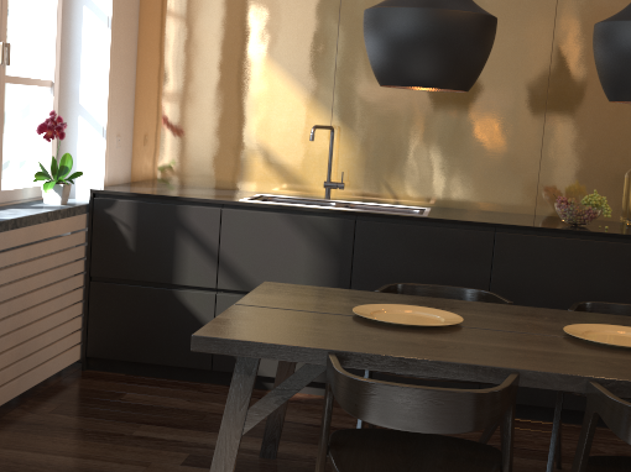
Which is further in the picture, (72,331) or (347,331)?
(72,331)

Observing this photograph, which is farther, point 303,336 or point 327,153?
point 327,153

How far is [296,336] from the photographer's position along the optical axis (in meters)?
3.11

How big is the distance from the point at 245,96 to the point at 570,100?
65.1 inches

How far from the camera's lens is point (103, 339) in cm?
524

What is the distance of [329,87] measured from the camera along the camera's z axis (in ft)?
18.6

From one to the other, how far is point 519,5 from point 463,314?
2.34m

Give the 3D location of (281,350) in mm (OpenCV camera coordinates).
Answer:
(-94, 315, 2994)

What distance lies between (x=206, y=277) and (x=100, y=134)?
0.91 metres

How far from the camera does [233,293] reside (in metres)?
5.15

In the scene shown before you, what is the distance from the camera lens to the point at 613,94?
3301mm

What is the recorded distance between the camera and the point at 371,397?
2690 mm

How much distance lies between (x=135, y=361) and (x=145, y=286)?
0.37 meters

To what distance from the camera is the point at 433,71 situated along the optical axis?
3269 mm

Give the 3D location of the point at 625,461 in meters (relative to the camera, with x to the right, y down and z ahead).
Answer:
(0.87, 0.63, 3.06)

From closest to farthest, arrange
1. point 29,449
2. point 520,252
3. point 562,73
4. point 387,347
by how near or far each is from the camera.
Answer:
point 387,347 < point 29,449 < point 520,252 < point 562,73

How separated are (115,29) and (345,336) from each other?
2829 millimetres

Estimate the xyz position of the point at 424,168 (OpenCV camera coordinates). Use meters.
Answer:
(0.56, -0.34, 5.64)

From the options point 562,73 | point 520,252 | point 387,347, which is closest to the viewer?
point 387,347

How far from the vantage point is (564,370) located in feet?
9.64

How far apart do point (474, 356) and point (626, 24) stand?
3.46 ft

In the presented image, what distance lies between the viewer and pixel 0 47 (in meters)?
4.62

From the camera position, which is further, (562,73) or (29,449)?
(562,73)
